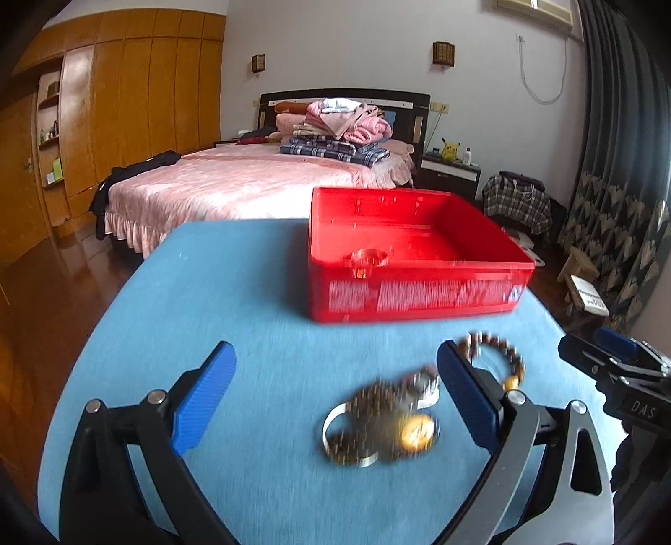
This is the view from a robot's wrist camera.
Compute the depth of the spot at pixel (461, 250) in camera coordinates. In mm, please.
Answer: 374 millimetres.
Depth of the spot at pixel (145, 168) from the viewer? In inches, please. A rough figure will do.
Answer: It's roughly 49 inches from the lens.
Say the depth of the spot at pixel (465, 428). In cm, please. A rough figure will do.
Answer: The camera is 15 centimetres from the spot at pixel (465, 428).
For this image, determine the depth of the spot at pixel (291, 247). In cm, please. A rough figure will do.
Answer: About 36 centimetres from the camera.
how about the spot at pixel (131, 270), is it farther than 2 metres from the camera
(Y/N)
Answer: N
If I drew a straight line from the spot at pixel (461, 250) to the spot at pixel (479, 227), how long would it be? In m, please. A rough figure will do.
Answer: About 0.05 metres.
